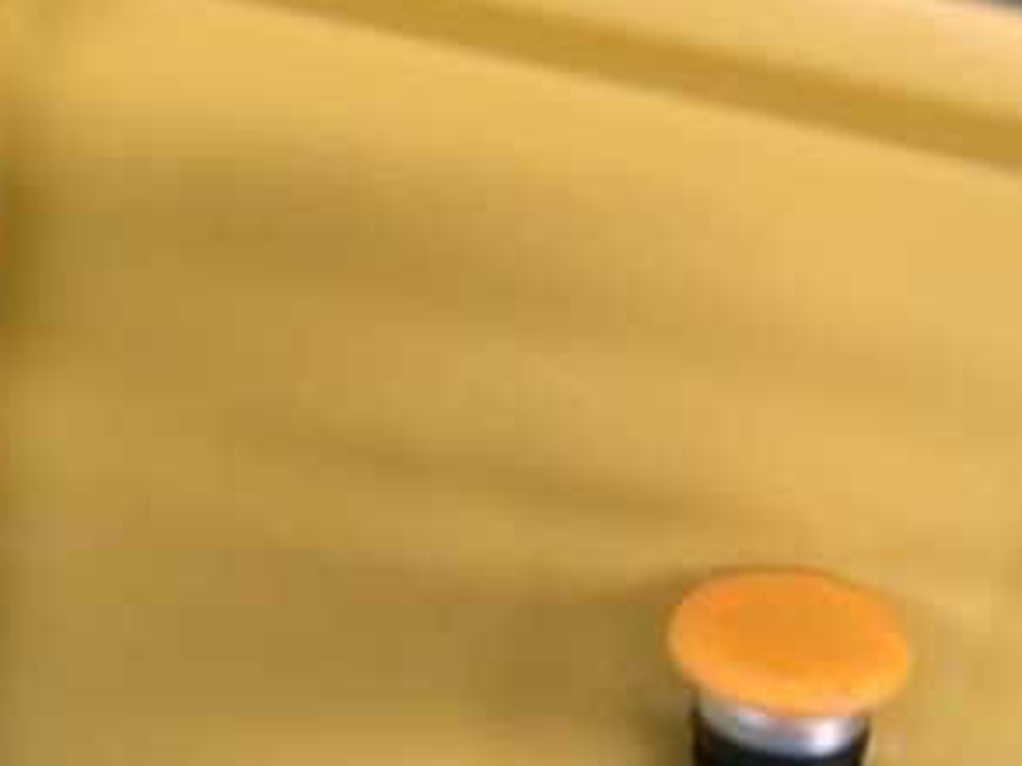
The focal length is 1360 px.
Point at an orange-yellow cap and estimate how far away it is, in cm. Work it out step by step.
Location: (775, 641)
Endpoints: (670, 643), (908, 643)
Apparent size = 908 - 670 = 238 px
Real size ~ 3.9 cm
Depth = focal length * real size / apparent size = 1360 * 3.9 / 238 = 22.3 cm
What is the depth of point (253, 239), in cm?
23.4
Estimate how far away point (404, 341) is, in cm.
23.7
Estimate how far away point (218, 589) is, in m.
0.255
